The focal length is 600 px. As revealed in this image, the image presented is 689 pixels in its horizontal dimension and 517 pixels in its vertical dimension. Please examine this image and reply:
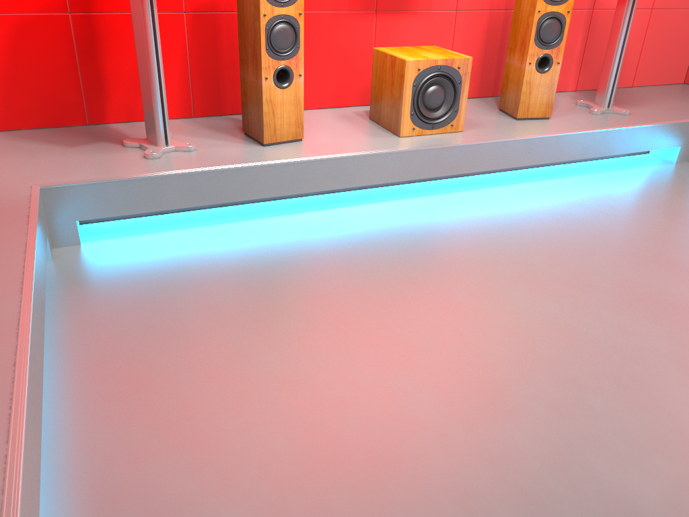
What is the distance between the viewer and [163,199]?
236 centimetres

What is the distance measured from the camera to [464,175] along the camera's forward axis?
315 centimetres

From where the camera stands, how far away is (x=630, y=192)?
9.91 ft

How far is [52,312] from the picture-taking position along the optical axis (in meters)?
1.90

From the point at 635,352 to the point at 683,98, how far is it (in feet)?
9.07

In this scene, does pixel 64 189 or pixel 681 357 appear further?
pixel 64 189

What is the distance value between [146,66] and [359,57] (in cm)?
126

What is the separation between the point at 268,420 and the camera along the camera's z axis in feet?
4.95

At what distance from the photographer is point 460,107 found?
9.60 ft

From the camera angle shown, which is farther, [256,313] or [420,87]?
[420,87]

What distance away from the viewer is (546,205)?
283 cm

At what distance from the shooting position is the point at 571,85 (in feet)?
12.8

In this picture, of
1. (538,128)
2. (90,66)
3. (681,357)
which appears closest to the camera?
(681,357)

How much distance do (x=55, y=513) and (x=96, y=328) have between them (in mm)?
686

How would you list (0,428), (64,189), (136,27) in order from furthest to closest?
(136,27), (64,189), (0,428)

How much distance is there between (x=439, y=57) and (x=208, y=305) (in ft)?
5.34

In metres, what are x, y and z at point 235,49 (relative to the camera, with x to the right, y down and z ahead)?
(-0.54, -1.04, 2.98)

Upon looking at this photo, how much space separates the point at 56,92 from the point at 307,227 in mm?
1355

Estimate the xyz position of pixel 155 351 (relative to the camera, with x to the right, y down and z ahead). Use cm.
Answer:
(-55, 27, 174)

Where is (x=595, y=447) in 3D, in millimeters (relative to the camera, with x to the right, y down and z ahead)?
(615, 463, 1465)

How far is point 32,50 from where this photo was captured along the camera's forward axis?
264 centimetres

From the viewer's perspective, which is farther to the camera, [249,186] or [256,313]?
[249,186]

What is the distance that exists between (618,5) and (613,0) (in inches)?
21.3
